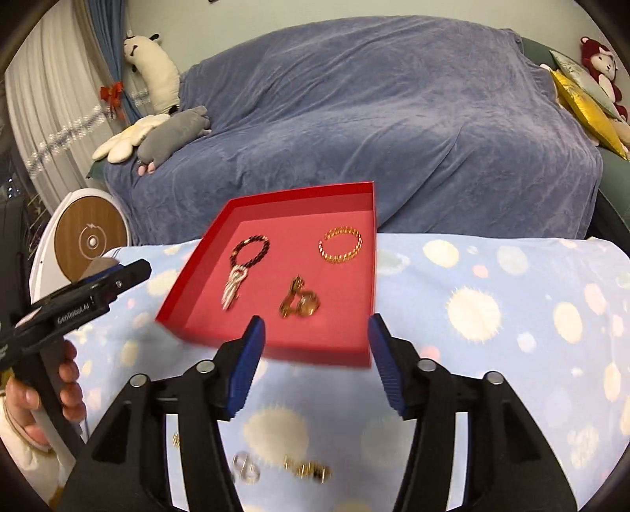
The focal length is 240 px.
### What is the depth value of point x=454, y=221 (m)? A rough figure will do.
0.64

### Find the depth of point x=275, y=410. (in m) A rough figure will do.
0.19

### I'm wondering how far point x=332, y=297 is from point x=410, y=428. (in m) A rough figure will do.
0.16

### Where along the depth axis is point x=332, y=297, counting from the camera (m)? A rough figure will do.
0.26

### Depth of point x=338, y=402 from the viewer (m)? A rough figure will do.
0.18

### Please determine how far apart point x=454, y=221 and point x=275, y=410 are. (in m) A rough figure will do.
0.68

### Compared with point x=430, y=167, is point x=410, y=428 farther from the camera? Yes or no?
no

